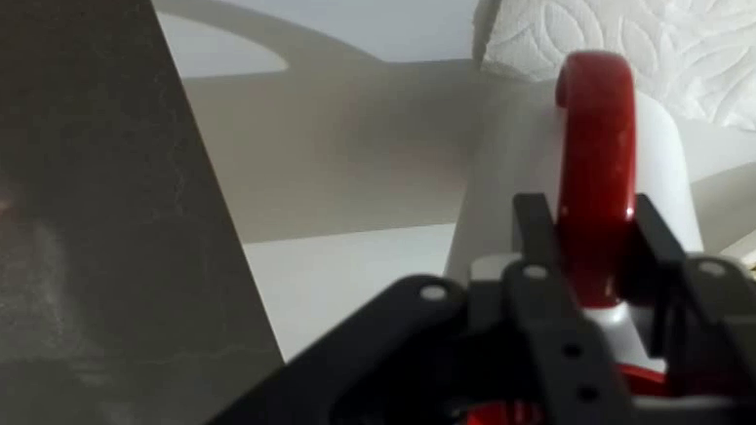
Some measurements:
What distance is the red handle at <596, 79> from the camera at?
16.7 cm
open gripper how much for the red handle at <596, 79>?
1.6 cm
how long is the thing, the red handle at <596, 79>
6.1 cm
